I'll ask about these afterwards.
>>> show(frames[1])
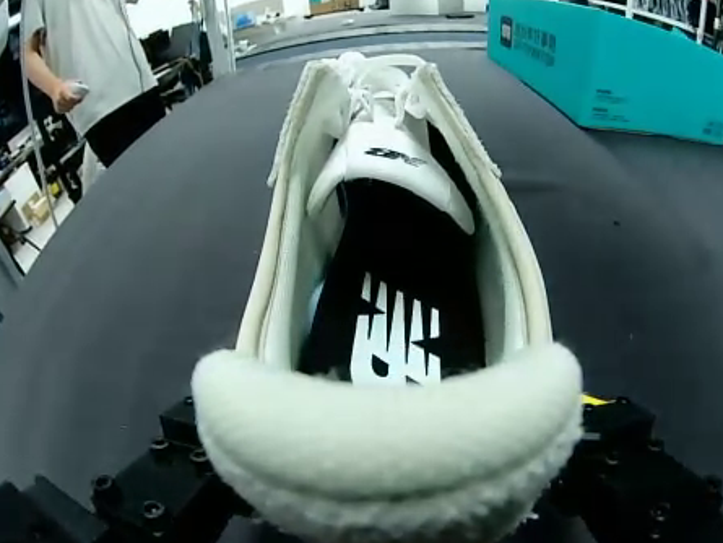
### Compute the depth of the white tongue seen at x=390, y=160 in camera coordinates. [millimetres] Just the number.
107

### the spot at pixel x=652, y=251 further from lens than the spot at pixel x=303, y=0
No.

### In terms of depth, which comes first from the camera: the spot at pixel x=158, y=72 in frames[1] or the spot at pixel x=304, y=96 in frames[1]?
spot at pixel x=304, y=96 in frames[1]

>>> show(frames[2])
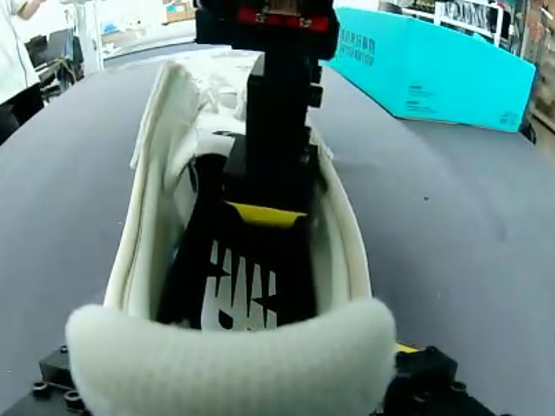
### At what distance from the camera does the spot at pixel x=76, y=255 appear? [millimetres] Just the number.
169

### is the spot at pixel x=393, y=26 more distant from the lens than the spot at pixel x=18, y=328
Yes.

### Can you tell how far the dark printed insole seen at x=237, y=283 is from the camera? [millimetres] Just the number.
114

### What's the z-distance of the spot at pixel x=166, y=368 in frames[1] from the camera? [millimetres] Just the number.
162

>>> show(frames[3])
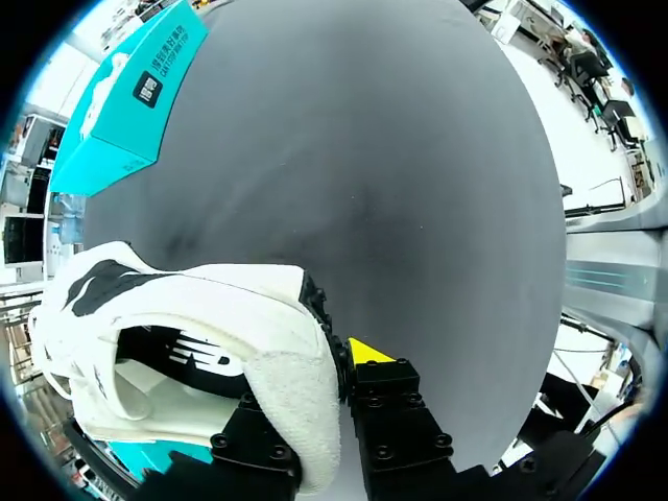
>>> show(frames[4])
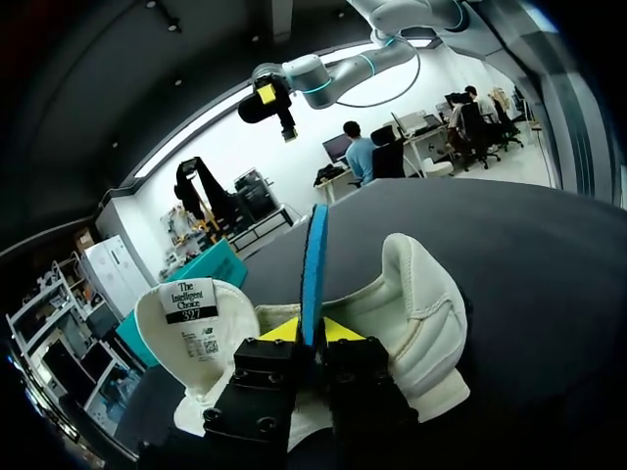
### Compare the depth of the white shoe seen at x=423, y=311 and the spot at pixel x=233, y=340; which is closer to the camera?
white shoe seen at x=423, y=311

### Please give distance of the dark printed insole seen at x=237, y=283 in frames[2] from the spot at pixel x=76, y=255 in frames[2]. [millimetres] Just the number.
138

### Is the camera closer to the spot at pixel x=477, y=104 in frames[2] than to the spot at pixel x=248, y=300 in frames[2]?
No.

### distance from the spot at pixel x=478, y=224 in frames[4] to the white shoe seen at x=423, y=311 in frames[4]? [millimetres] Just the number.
259

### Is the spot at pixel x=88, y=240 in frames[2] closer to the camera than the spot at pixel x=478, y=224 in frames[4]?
Yes.

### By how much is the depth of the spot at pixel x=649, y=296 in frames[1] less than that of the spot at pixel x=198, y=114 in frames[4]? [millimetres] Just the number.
2108

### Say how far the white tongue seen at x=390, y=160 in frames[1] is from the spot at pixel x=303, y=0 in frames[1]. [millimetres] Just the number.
4322

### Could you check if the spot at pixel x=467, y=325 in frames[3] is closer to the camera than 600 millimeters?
Yes.

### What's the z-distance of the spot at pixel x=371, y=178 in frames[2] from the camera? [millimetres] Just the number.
243

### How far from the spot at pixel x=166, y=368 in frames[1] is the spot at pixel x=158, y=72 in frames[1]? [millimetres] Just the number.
2096

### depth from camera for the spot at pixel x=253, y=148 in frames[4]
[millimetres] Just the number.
2810

